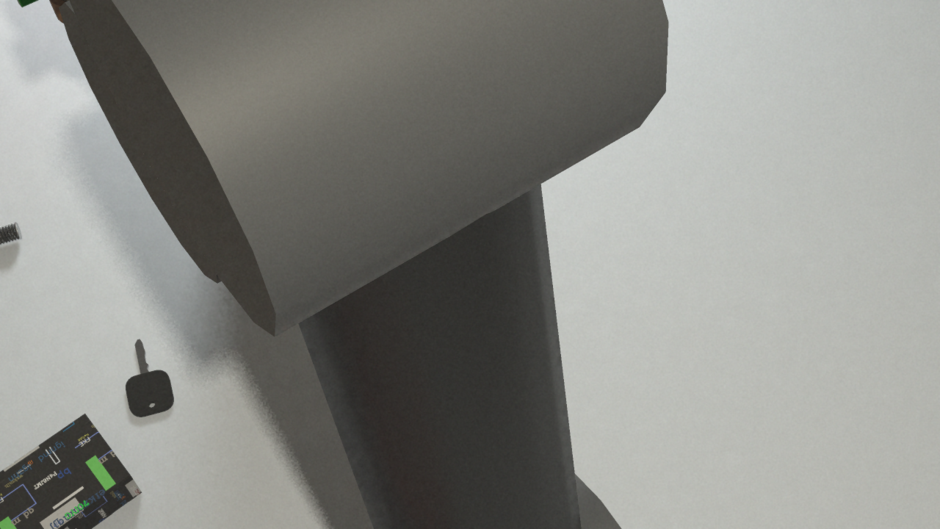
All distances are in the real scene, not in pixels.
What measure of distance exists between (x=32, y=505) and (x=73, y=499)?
23mm

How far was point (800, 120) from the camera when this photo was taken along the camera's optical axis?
0.913 m

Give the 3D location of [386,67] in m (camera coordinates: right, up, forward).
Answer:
(-0.018, 0.044, 0.285)

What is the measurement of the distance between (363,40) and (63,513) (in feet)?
1.746

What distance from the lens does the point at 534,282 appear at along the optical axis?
0.384 meters

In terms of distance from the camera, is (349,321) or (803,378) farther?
(803,378)

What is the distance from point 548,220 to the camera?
0.870 meters

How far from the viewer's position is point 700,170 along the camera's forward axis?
892 millimetres

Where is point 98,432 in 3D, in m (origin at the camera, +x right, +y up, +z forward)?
(-0.219, -0.099, 0.758)

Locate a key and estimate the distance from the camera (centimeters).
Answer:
(148, 388), 80.2 centimeters

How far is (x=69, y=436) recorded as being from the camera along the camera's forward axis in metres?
0.755

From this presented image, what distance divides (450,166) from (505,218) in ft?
0.169

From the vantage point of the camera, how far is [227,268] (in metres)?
0.338

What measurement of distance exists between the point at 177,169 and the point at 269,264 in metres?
0.051

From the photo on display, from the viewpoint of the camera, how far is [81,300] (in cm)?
83.3

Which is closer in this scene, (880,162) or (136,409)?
(136,409)

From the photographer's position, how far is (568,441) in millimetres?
478

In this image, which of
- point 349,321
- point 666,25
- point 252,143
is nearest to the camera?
point 252,143
